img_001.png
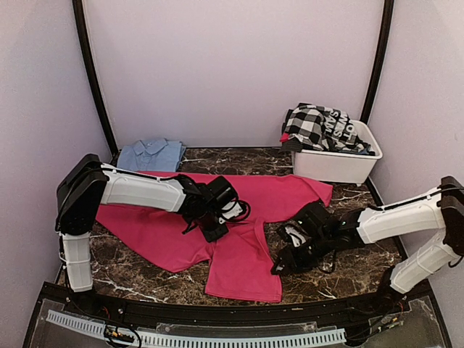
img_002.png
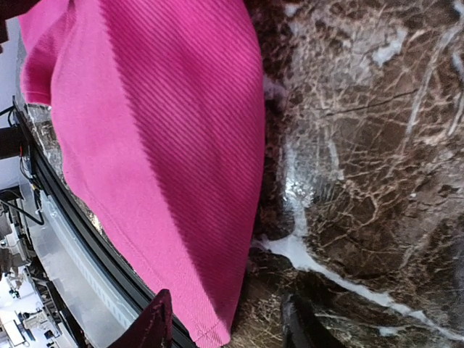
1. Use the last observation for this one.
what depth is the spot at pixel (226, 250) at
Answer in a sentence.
The spot at pixel (226, 250) appears at a camera distance of 9.8 cm.
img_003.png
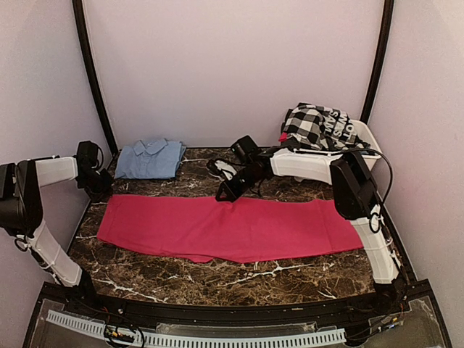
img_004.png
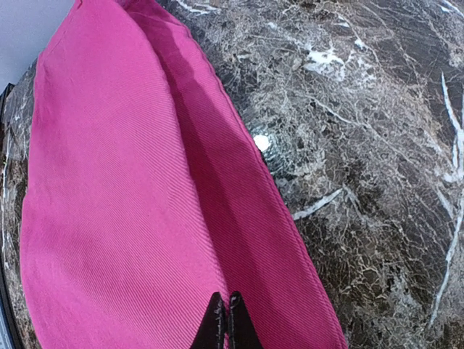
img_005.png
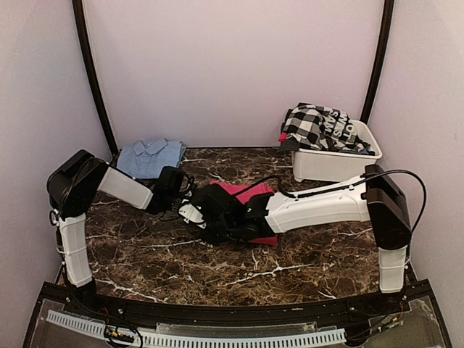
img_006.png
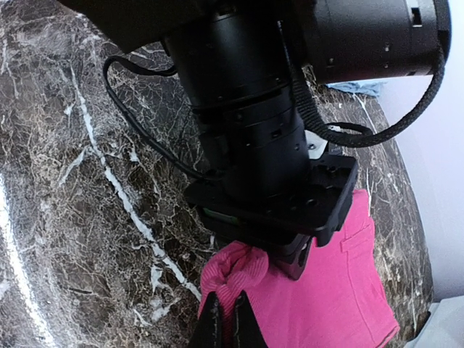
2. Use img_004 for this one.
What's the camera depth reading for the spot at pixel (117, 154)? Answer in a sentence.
The camera is separated from the spot at pixel (117, 154) by 17.4 cm.
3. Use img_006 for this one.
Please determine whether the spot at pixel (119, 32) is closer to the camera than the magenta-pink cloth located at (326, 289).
yes
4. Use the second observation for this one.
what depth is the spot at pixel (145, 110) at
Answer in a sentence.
In camera coordinates, the spot at pixel (145, 110) has a depth of 7.8 cm.
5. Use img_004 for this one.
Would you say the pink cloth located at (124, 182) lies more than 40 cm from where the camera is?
no
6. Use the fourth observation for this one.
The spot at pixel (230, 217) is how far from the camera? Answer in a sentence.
Relative to the camera, the spot at pixel (230, 217) sits at a depth of 13.9 cm.
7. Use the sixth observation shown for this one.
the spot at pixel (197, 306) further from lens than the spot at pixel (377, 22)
yes
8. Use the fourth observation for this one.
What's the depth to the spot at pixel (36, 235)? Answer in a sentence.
From the look of it, the spot at pixel (36, 235) is 19.3 cm from the camera.
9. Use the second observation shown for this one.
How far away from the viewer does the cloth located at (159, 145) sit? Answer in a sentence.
Along the camera's viewing axis, the cloth located at (159, 145) is 8.1 cm out.
